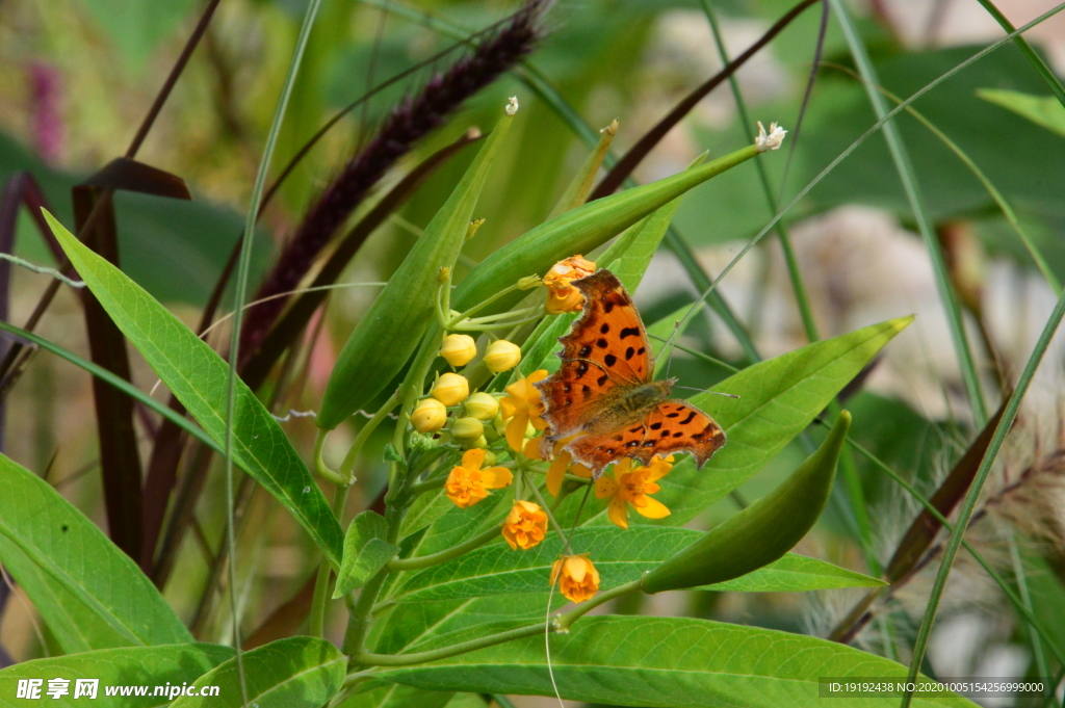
the green seed pod near (405, 299) depth estimate: 24.4 cm
bigger in real life the green leaf near (608, 560) or the orange flower near (523, 409): the green leaf
the green seed pod near (405, 299) overall length: 7.7 cm
